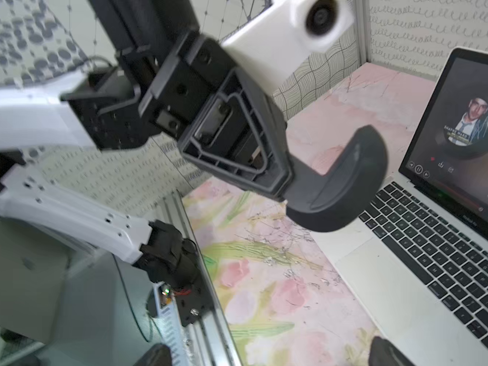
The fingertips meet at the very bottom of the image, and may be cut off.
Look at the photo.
left/right distance from the fingertips to the laptop at (480, 252)
Measure in inches. Answer in JSON. Count right as positive.
Answer:
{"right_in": 12.4}
how far do the fingers have to go forward to get to the laptop at (480, 252)
Measure in inches. Answer in JSON.
Answer:
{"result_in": 9.6}
